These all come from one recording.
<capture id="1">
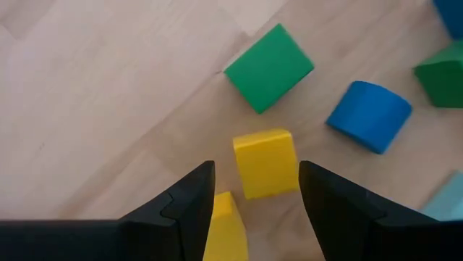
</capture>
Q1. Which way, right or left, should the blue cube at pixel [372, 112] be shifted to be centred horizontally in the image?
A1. left

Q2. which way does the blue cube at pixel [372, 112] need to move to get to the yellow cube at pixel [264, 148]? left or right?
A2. left

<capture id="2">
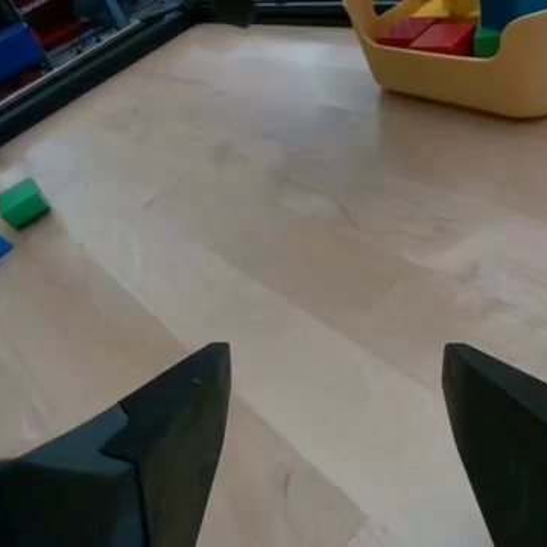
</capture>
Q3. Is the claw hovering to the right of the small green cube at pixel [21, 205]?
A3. yes

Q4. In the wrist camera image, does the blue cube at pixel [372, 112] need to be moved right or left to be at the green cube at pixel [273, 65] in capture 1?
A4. left

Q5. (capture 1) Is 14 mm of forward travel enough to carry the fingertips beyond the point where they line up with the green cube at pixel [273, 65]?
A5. no

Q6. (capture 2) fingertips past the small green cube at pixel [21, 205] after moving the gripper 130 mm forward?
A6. no

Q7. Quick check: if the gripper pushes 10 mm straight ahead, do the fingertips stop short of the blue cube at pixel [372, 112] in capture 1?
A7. yes

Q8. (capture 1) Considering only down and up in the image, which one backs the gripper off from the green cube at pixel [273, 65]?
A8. down

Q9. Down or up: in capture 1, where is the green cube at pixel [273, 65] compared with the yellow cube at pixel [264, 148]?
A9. up

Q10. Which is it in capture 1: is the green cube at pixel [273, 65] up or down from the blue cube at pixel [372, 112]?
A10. up

